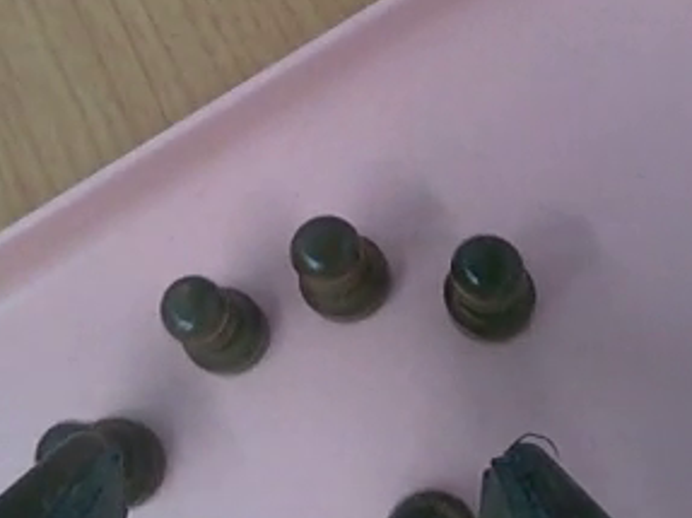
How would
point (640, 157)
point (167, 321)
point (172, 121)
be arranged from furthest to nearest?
1. point (172, 121)
2. point (640, 157)
3. point (167, 321)

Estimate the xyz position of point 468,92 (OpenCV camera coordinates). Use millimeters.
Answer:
(23, -32, 179)

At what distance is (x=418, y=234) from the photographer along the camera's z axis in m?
0.174

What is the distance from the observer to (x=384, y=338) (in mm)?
170

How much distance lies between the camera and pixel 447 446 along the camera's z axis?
6.46 inches

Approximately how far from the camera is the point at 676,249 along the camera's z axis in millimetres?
166

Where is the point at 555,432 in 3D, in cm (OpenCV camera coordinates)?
(3.5, 2.8, 16.2)

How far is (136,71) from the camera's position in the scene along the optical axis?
7.68 inches

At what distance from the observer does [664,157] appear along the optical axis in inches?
6.69

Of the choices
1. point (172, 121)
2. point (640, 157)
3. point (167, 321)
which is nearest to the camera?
point (167, 321)

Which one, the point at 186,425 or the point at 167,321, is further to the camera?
the point at 186,425

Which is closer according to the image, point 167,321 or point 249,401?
point 167,321

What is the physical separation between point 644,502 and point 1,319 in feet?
0.394

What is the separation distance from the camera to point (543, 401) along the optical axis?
0.164 metres

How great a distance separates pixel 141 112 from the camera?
0.632 feet

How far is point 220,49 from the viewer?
19.3 centimetres

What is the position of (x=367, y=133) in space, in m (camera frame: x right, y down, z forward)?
(0.004, -0.024, 0.180)

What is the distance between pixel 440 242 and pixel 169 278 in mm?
51

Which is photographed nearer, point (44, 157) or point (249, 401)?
point (249, 401)

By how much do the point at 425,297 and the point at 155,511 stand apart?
61mm

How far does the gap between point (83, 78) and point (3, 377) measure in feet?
0.210

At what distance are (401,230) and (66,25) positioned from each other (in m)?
0.089

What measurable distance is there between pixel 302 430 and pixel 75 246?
0.185 ft
